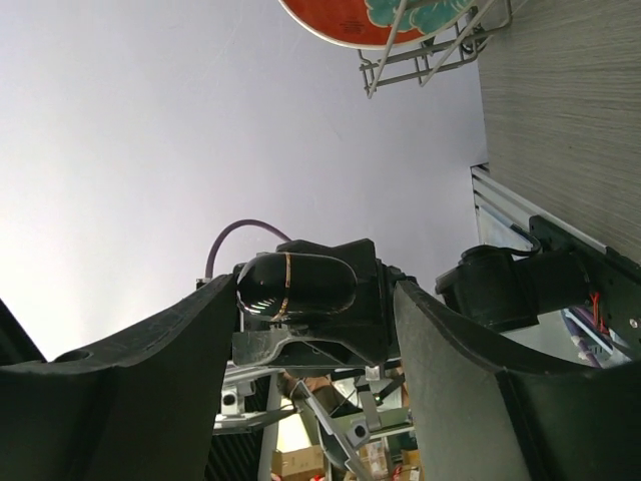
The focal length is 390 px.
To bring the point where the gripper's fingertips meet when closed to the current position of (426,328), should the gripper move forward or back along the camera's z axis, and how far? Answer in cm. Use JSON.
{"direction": "back", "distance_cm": 4.8}

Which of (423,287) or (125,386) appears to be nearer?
(125,386)

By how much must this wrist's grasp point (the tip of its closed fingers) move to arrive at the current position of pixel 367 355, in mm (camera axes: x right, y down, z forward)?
(25, 38, 41)

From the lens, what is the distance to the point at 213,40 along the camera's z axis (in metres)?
0.588

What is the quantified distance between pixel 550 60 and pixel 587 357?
321 millimetres

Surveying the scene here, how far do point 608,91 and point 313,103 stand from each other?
41.1 cm

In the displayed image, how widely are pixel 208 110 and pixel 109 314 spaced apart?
453mm

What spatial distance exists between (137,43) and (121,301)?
46.6 cm

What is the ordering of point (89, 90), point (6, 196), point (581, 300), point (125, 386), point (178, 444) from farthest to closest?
point (6, 196), point (89, 90), point (581, 300), point (178, 444), point (125, 386)

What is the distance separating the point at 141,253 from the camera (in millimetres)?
724

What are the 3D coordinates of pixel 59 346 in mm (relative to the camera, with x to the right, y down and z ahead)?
(-541, 219, 800)

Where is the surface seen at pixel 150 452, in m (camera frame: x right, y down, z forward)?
(-0.033, 0.041, 0.075)

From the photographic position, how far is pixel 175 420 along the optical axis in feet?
0.276

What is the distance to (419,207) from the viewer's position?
709 millimetres

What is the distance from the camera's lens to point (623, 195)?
330 mm

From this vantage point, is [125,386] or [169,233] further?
[169,233]

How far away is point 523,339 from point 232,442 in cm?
362.6

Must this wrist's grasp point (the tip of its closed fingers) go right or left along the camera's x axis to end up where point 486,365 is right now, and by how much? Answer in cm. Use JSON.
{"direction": "right", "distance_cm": 3.1}

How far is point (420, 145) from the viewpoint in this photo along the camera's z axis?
2.176 feet

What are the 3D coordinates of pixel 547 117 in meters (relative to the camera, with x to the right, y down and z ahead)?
(0.238, -0.129, 0.410)

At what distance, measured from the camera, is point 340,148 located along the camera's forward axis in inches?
26.02

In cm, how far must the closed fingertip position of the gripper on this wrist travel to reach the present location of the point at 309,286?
1.6

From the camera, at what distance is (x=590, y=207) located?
1.244ft

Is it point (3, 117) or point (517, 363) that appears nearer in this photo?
point (517, 363)

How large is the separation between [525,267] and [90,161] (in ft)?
2.187

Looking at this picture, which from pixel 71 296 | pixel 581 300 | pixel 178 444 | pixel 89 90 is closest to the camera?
pixel 178 444

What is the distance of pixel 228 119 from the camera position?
25.01 inches
